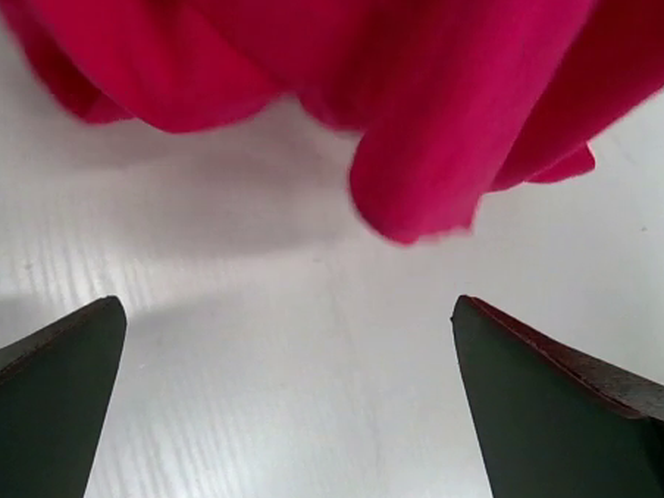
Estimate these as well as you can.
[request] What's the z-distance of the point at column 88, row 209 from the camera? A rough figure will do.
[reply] 0.22 m
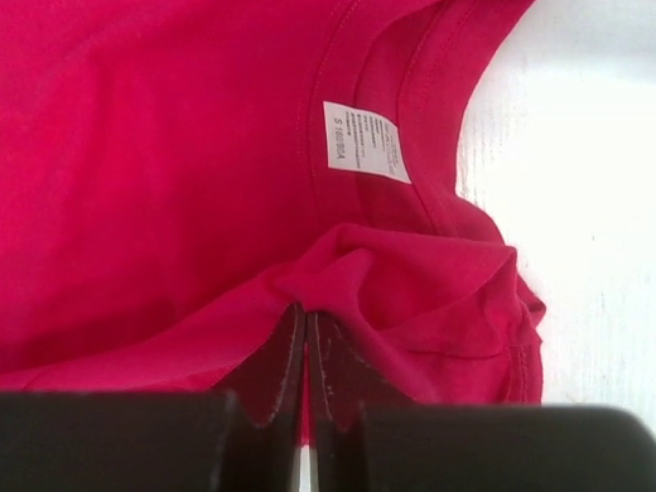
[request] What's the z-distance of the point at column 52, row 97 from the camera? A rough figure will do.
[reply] 0.21 m
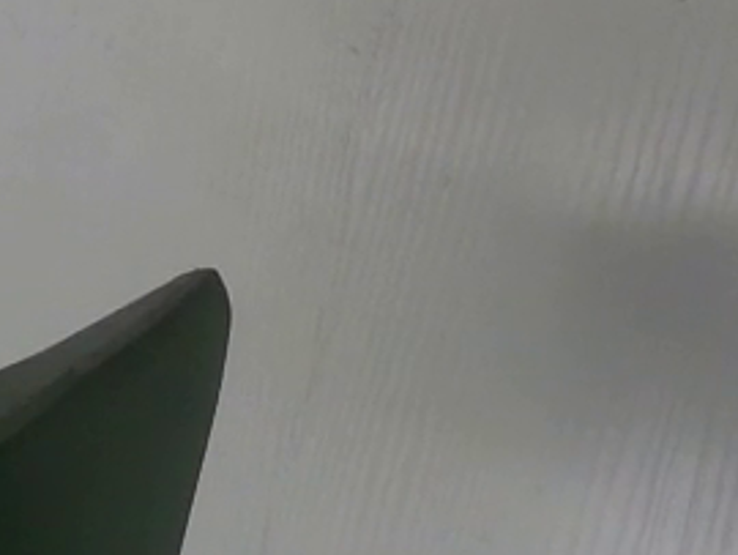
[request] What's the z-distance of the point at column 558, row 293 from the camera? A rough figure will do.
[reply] 0.30 m
